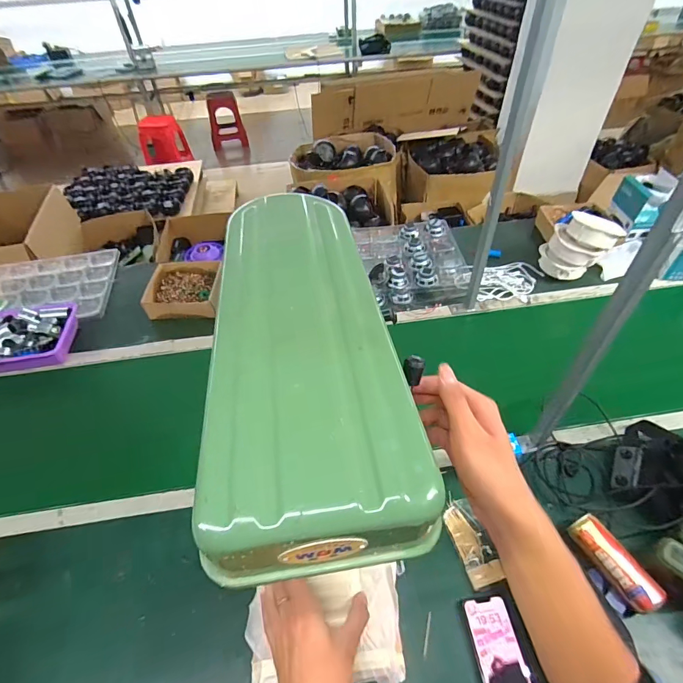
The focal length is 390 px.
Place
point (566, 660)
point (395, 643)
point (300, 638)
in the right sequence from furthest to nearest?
point (395, 643) → point (300, 638) → point (566, 660)

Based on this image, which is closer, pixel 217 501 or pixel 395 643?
pixel 217 501

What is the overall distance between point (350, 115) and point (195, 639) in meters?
2.798

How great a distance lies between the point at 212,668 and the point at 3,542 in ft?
1.542

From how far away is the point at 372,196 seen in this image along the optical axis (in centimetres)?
193.1

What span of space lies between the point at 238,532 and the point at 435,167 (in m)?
2.456

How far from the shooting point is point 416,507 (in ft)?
0.705

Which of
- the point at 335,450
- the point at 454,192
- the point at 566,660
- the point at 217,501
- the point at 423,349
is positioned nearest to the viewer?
the point at 217,501

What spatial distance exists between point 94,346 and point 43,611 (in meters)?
0.610

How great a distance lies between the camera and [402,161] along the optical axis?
2.473m

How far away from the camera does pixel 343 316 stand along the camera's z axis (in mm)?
309

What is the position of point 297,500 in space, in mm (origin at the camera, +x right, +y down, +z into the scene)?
(-23, 83, 206)

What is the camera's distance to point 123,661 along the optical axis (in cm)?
62.4

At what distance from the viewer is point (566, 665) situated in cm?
28.4

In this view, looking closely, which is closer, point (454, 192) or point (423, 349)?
point (423, 349)

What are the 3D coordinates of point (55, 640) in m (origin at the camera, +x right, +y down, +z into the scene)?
(-0.477, 0.499, 0.654)

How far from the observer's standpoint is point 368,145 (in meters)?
2.252

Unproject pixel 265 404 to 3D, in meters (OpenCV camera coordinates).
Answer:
(-0.048, 0.040, 0.247)

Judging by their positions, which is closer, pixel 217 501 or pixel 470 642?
pixel 217 501

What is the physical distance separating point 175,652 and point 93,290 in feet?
3.458

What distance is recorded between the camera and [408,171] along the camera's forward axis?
2.474 m

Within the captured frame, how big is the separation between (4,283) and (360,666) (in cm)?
150.9

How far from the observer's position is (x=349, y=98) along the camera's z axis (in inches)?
99.91
